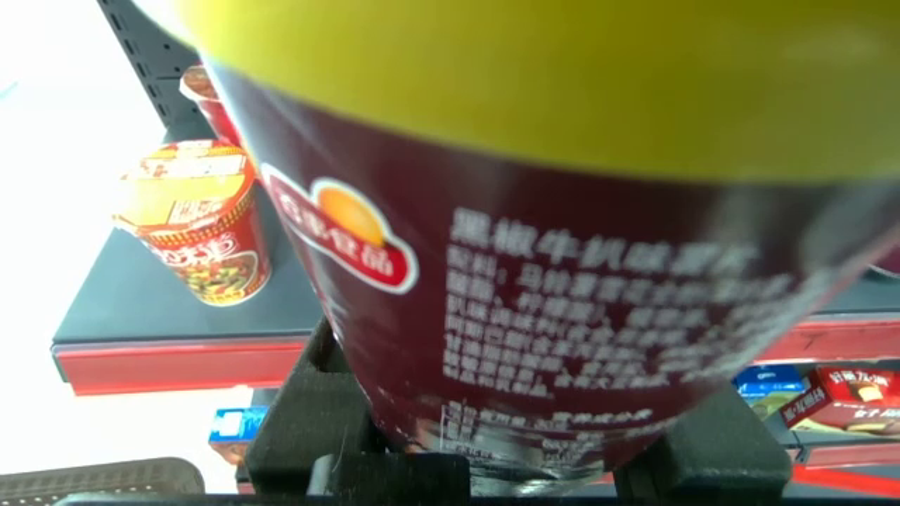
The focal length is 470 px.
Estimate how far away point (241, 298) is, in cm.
36.0
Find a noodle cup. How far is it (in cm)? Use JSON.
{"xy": [186, 210], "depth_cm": 29.0}
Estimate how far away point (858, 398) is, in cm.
59.8
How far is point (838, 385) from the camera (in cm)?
60.5
